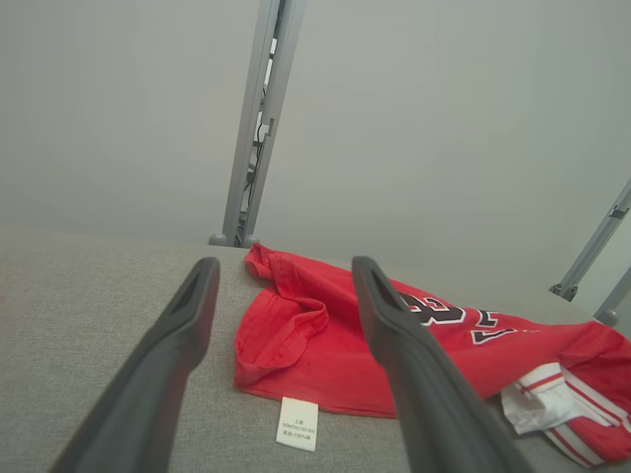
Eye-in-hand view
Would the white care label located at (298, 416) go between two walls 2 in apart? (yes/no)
Yes.
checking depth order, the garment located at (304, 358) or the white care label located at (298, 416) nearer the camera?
white care label
